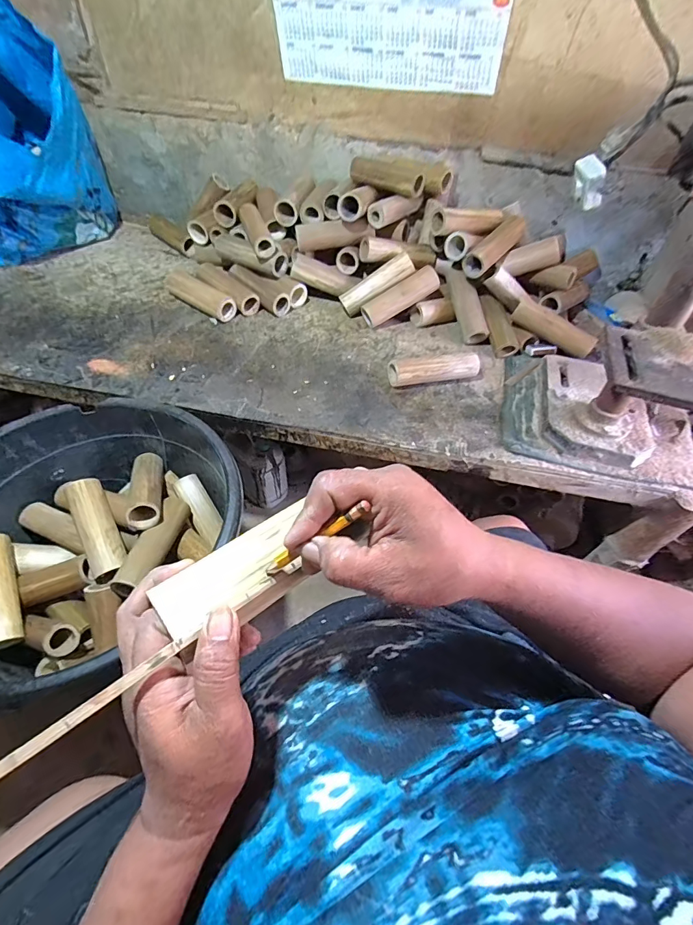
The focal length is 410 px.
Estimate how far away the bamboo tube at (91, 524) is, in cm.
72.2
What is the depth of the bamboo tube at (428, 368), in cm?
82.8
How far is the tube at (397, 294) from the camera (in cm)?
94.1
